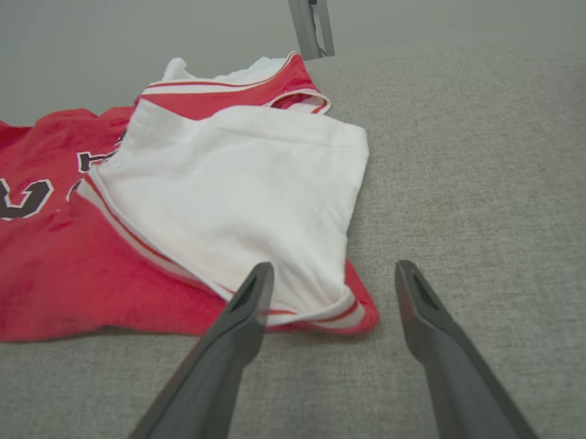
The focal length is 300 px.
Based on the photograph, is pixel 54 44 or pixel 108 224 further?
pixel 54 44

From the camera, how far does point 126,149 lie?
173mm

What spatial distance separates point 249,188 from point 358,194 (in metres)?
0.054

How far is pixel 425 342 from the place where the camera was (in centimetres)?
7.3

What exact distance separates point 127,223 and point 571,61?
0.305 metres

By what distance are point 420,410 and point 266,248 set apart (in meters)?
0.077

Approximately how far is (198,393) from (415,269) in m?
0.071

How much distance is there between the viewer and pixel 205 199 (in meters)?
0.146

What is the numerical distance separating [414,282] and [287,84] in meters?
0.202

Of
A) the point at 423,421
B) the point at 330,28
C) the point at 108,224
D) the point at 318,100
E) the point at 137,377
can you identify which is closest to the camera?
the point at 423,421

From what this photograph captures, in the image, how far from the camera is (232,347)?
7.4cm

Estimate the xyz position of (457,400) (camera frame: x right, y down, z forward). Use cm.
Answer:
(3.3, 3.7, 5.5)

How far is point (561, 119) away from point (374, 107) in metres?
0.111

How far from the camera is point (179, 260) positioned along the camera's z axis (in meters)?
0.131

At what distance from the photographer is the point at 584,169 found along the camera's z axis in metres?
0.127

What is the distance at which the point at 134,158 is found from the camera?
17.2 cm

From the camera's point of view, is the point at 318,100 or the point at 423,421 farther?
the point at 318,100

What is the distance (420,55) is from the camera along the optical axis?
0.264m

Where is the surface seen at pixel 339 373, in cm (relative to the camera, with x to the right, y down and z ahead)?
(1.6, 5.3, 9.8)

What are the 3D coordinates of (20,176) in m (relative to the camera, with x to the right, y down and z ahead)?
(-0.207, -0.032, 0.251)

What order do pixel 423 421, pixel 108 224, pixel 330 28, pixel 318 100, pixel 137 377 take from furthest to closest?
pixel 330 28
pixel 318 100
pixel 108 224
pixel 137 377
pixel 423 421

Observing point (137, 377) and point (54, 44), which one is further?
point (54, 44)

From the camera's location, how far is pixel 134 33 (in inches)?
25.40
